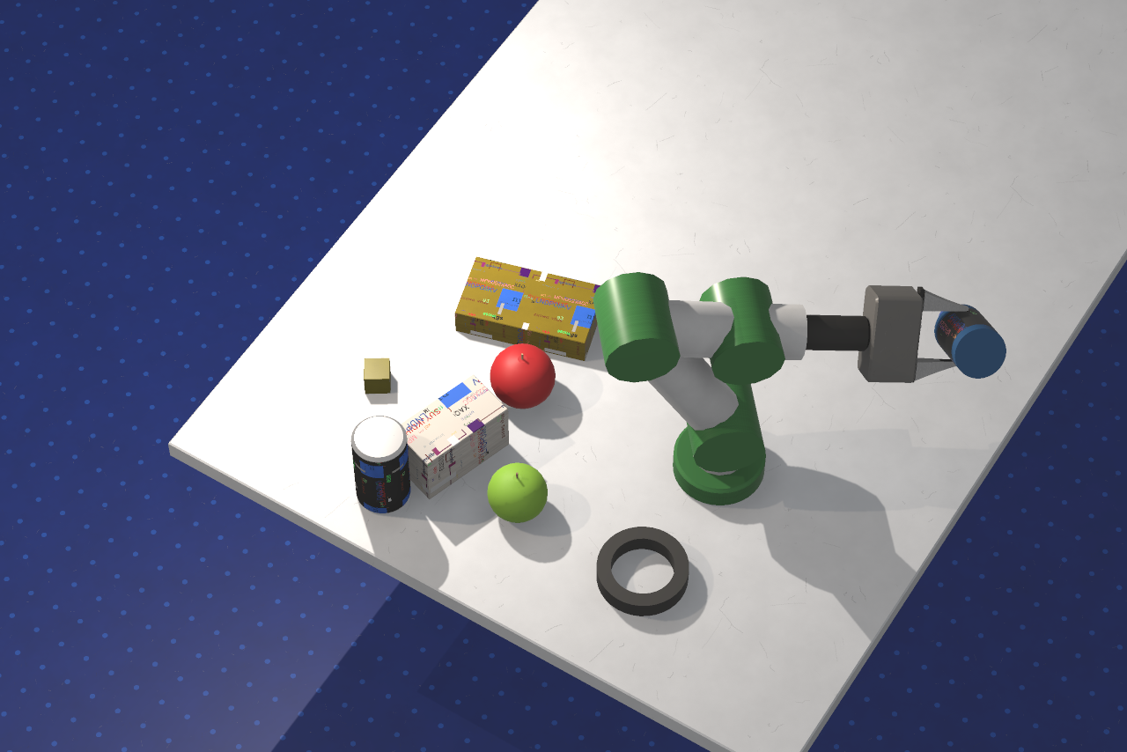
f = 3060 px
- distance camera to the block at [377, 375]: 3.77 meters.
- distance camera to the box at [527, 308]: 3.82 meters.
- distance camera to point [569, 347]: 3.81 meters.
- distance camera to the can at [380, 464]: 3.60 meters.
- distance camera to point [615, 137]: 4.03 meters.
- distance camera to point [909, 106]: 4.06 meters.
